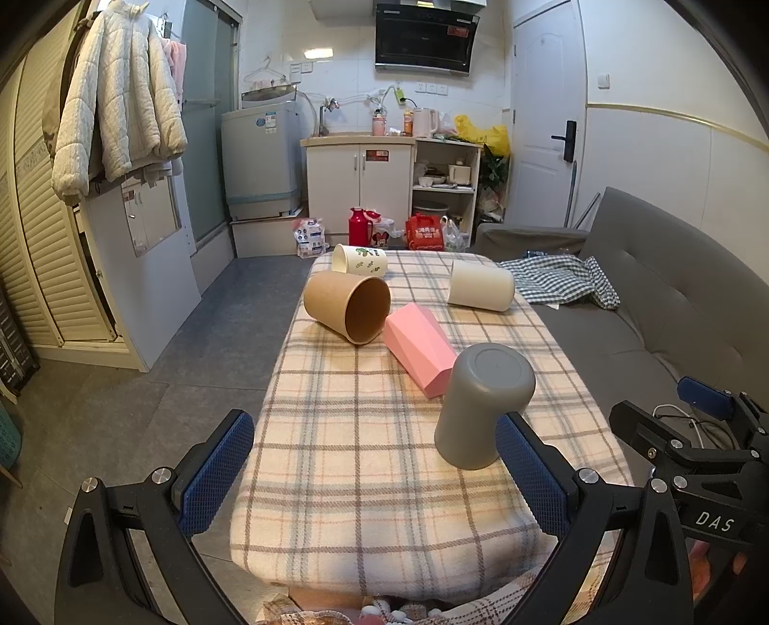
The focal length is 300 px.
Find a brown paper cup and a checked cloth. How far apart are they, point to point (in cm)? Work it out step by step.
Brown paper cup: at (364, 318), depth: about 41.3 cm
Checked cloth: at (348, 500), depth: about 21.8 cm
Offset across the image: about 15.9 cm
Depth offset = 41.3 - 21.8 = 19.5 cm
Total distance = sqrt(offset across the image^2 + depth offset^2) = sqrt(15.9^2 + 19.5^2) = 25.2 cm
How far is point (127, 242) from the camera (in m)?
0.829
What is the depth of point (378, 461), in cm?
25.1
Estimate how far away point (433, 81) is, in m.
1.658
